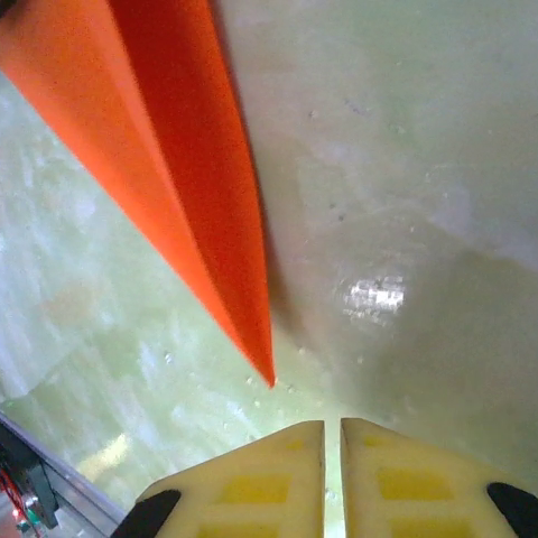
**I'm aiming for the paper seen at <176, 146>: left or right from here?**
left

**how far ahead of the gripper tips is the paper seen at <176, 146> along its axis
Measure in inches.**
1.2

